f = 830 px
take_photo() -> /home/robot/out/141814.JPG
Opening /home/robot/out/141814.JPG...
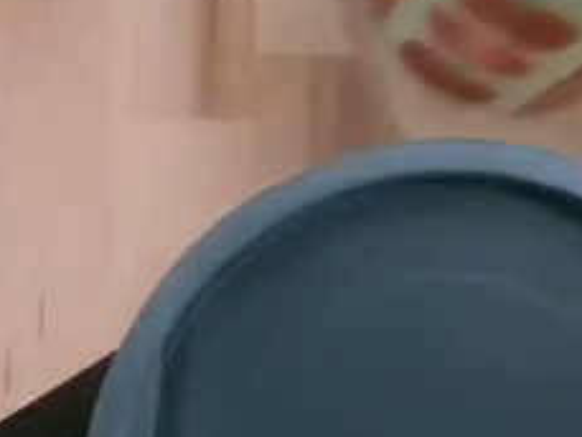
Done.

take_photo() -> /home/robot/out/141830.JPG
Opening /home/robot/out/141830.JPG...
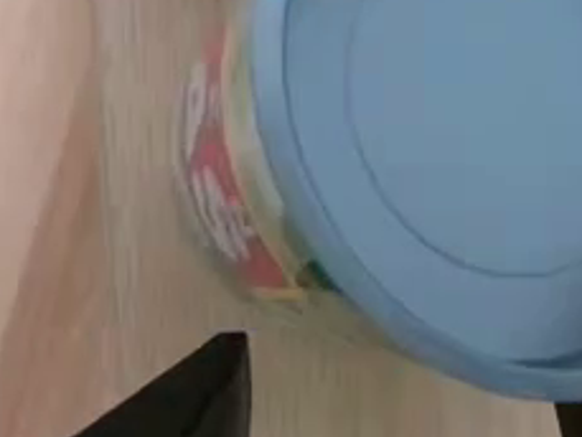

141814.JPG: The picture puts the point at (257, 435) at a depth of 7.8 cm.
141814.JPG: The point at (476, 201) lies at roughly 7.7 cm from the camera.
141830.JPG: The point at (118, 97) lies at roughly 12.4 cm from the camera.
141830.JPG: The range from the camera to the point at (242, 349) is 10.0 cm.
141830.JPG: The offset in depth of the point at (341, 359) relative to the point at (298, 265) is 5.2 cm.
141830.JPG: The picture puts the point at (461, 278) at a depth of 7.4 cm.
